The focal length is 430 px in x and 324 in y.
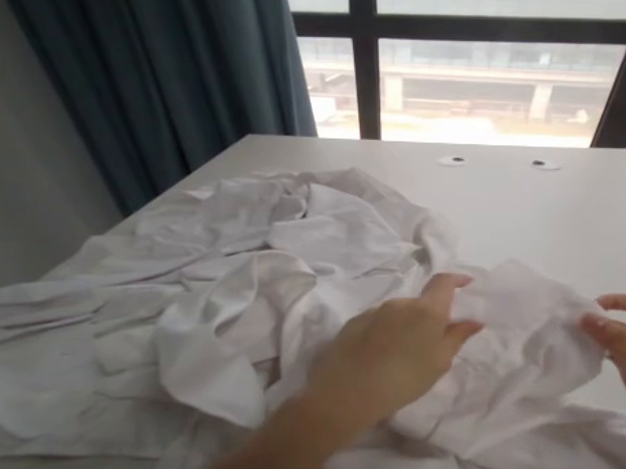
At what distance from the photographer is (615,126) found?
1181mm

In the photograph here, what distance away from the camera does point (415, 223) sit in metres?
0.624

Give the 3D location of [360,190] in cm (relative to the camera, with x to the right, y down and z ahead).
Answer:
(8.0, -9.0, 67.9)

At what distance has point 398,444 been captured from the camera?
10.25 inches

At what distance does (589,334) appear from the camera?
0.235 meters

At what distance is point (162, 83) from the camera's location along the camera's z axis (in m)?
1.330

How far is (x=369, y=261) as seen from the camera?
1.680 feet

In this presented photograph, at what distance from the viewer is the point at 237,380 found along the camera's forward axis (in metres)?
0.326

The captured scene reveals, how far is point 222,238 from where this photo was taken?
2.058 ft

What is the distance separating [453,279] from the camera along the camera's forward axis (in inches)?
10.39
